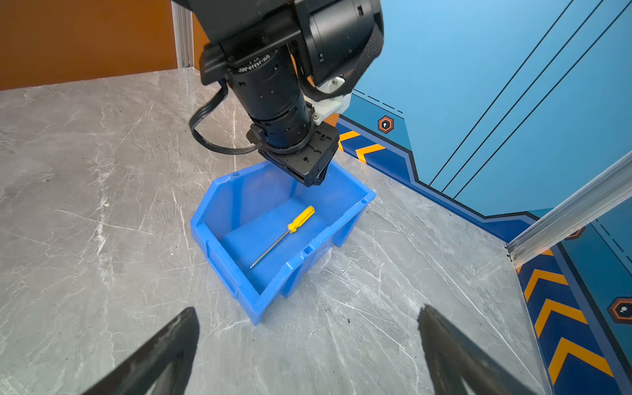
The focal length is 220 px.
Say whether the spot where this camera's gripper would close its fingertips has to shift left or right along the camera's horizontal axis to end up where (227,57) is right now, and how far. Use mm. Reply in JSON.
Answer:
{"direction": "left", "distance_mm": 57}

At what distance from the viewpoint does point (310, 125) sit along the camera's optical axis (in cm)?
24.7

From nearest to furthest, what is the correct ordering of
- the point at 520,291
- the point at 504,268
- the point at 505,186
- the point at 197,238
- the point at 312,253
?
the point at 312,253 < the point at 197,238 < the point at 520,291 < the point at 504,268 < the point at 505,186

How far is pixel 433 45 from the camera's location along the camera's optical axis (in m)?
0.493

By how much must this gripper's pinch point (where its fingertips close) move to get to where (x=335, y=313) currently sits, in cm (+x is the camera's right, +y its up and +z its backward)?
(4.0, -11.8, -23.0)

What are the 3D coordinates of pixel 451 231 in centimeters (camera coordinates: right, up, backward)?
(34.9, -9.3, -54.3)

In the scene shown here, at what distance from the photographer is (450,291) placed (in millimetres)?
413

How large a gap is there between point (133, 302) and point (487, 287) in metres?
0.602

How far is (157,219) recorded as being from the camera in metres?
0.351

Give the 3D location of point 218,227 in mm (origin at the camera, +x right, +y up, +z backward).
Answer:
(-133, -51, -324)

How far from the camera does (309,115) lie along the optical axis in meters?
0.247

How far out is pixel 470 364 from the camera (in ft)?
0.214

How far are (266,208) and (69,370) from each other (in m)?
0.278

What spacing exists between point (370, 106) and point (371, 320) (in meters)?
0.497

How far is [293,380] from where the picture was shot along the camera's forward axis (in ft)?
0.843

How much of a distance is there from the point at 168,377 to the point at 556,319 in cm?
67.1

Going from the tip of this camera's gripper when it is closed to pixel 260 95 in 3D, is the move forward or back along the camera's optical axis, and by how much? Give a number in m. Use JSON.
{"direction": "forward", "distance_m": 0.087}

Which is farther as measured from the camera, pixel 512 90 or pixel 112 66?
pixel 112 66

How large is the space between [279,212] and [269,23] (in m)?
0.310

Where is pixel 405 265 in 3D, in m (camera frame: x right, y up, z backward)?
(0.186, -0.135, -0.426)

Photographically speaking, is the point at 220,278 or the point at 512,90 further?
the point at 512,90

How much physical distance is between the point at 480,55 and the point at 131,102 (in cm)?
81.1

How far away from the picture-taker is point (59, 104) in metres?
0.476

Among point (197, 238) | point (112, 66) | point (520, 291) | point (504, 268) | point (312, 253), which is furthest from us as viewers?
point (112, 66)

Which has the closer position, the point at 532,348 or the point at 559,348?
the point at 532,348

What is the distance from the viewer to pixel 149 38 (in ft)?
2.323

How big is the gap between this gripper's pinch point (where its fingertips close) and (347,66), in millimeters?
174
